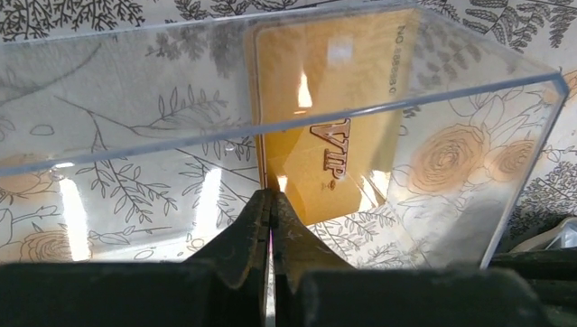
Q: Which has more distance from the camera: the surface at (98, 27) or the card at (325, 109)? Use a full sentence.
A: For the card at (325, 109) versus the surface at (98, 27), the deeper object is the card at (325, 109).
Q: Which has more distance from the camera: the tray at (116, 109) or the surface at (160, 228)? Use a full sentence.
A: For the surface at (160, 228) versus the tray at (116, 109), the deeper object is the surface at (160, 228).
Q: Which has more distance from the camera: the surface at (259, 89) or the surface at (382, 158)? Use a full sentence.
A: For the surface at (382, 158) versus the surface at (259, 89), the deeper object is the surface at (382, 158).
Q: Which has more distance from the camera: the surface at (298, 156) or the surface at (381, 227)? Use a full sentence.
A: For the surface at (381, 227) versus the surface at (298, 156), the deeper object is the surface at (381, 227).
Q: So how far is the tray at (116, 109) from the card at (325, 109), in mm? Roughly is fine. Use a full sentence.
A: The estimated distance from the card at (325, 109) to the tray at (116, 109) is 71 mm.
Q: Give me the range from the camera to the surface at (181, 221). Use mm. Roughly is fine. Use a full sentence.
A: The depth of the surface at (181, 221) is 161 mm.
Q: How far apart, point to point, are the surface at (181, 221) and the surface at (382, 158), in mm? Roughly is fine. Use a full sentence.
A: From the surface at (181, 221) to the surface at (382, 158) it is 88 mm.
